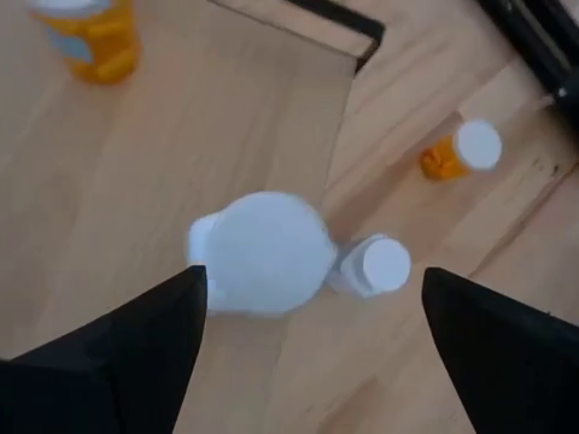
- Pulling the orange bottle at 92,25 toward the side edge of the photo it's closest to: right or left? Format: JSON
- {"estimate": "left"}
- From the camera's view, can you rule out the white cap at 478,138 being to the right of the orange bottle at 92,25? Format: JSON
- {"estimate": "no"}
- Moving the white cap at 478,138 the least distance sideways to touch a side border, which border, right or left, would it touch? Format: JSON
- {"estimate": "right"}
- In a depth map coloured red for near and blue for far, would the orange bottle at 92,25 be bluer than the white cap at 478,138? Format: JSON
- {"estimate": "no"}
